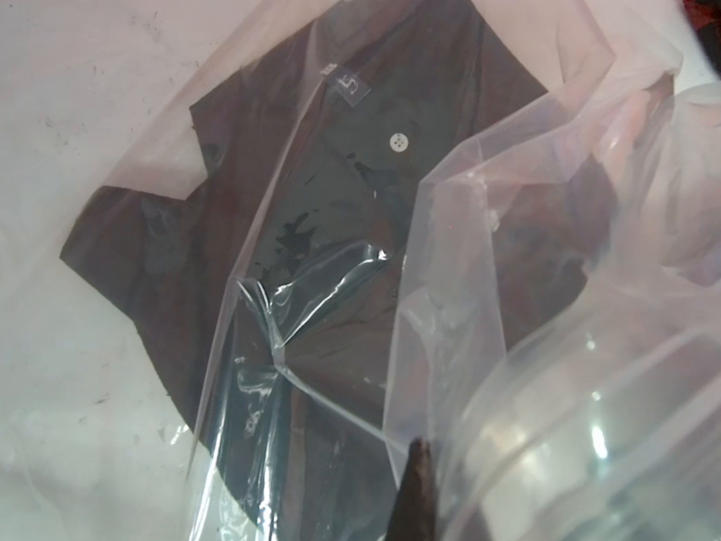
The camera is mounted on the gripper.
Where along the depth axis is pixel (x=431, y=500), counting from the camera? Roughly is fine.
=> Pixel (x=431, y=500) sits about 8 centimeters away.
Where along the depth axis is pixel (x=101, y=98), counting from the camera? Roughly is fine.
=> Pixel (x=101, y=98) sits about 29 centimeters away.
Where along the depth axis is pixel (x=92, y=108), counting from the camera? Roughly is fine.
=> Pixel (x=92, y=108) sits about 29 centimeters away.
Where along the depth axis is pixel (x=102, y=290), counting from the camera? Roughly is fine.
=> Pixel (x=102, y=290) sits about 28 centimeters away.
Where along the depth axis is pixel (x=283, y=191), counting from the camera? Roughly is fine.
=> Pixel (x=283, y=191) sits about 27 centimeters away.
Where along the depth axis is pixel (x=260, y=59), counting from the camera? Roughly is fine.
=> Pixel (x=260, y=59) sits about 30 centimeters away.
